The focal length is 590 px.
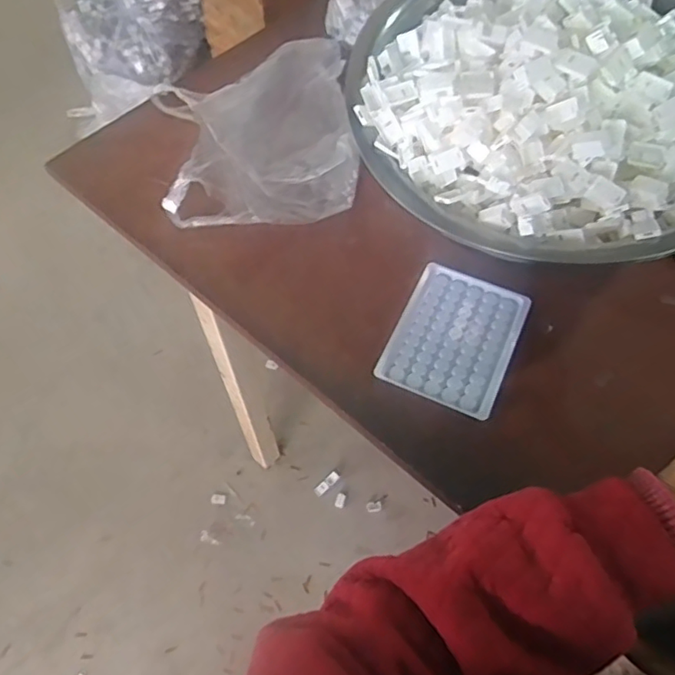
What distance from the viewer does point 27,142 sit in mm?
1633

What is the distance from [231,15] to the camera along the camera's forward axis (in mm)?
1438

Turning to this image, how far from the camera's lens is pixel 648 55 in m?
0.441

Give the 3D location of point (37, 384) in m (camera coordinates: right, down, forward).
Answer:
(-0.653, 0.103, 1.308)

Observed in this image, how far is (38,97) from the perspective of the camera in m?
1.707

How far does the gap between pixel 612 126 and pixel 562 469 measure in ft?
0.837

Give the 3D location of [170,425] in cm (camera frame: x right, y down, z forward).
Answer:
(-33.5, 17.7, 120.3)

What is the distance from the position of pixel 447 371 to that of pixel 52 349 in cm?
112.9

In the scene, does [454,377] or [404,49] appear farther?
[404,49]

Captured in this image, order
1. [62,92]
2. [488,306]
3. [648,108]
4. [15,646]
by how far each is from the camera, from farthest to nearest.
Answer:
[62,92] → [15,646] → [488,306] → [648,108]

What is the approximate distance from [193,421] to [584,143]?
95.7 cm

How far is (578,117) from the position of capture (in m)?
0.428

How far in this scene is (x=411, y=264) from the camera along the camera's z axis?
1.797ft

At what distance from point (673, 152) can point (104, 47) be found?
1528mm

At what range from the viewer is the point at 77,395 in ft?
4.192

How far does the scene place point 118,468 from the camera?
117.2 cm

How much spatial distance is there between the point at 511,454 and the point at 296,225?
0.285 metres

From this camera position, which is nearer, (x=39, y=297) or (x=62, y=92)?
(x=39, y=297)

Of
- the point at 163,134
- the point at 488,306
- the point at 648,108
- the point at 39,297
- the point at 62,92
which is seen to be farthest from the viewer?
the point at 62,92

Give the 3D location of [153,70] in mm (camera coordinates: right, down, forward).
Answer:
(-469, -684, 1551)

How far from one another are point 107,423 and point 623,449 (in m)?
1.037

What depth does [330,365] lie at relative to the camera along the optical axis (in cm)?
49.4

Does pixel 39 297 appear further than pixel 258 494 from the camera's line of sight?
Yes
